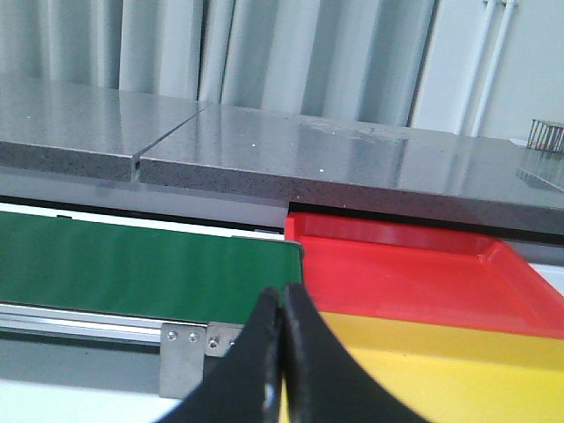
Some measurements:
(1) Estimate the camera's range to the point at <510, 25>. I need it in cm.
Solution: about 112.5 centimeters
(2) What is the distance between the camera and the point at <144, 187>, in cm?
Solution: about 62.9 centimeters
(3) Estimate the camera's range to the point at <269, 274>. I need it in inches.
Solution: about 15.8 inches
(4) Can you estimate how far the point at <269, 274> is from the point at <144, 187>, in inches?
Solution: about 12.1 inches
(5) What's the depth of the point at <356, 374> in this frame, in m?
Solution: about 0.073 meters
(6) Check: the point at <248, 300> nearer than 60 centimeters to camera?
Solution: yes
